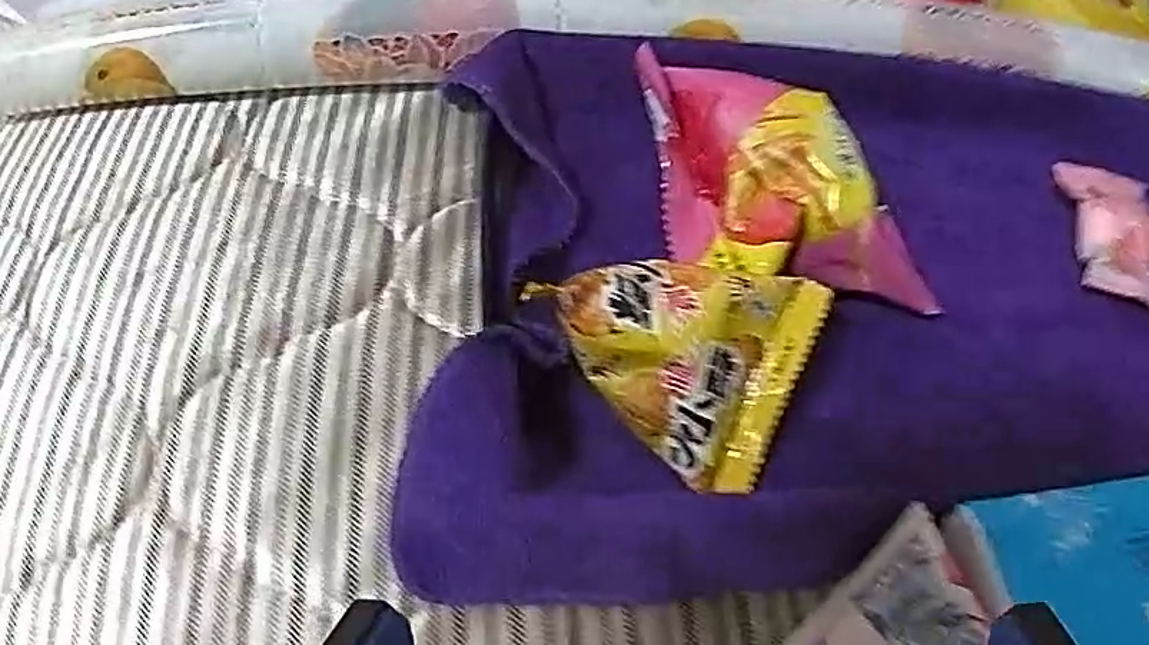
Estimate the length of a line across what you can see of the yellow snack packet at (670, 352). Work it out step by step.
True size ≈ 5.5 cm
Endpoints: (657, 454), (683, 263)
Size in the image = √((683 - 657)² + (454 - 263)²) = 193 px
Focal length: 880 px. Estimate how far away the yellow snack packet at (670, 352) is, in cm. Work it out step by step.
Depth = focal length · true size / size in the image = 880 · 5.5 / 193 = 25.1 cm
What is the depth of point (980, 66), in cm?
36.7
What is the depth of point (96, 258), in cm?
27.3
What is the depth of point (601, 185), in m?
0.324
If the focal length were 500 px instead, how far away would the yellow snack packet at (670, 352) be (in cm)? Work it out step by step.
Depth = focal length · true size / size in the image = 500 · 5.5 / 193 = 14.2 cm
